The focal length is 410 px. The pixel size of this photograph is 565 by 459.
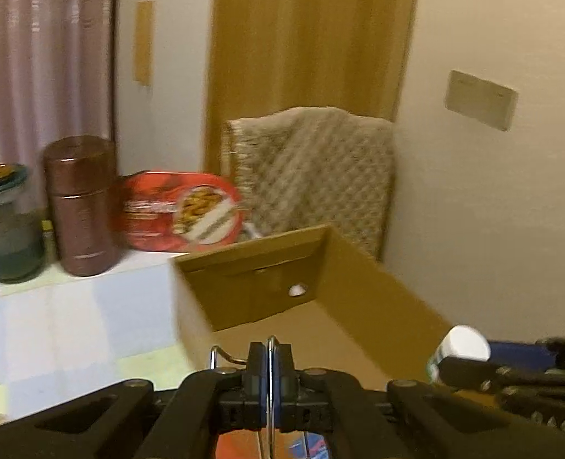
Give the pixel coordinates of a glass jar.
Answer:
(6,228)

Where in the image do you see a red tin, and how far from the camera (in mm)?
(180, 212), 643 mm

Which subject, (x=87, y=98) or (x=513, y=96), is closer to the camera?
(x=513, y=96)

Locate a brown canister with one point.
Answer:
[81, 206]

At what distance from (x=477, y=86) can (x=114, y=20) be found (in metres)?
1.14

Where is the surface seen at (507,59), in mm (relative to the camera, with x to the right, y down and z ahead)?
(459, -354, 701)

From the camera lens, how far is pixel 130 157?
1.27 meters

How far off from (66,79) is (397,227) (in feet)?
3.91

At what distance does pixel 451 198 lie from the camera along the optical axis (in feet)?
2.96

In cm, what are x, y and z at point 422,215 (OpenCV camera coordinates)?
(34.8, -3.7, 98.3)

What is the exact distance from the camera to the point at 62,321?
49.2cm

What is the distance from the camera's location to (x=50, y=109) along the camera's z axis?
121.8cm

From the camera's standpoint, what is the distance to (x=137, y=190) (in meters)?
0.62

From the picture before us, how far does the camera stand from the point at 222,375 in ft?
0.34

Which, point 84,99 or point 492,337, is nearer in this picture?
point 492,337

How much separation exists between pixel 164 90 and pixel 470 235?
77.4 centimetres

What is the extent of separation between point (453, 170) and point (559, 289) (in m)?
0.36

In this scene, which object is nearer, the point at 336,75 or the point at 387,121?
the point at 336,75

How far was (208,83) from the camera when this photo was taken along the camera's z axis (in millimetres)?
688

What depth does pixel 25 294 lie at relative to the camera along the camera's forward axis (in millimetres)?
521

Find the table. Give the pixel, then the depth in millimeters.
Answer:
[26, 338], 453 millimeters
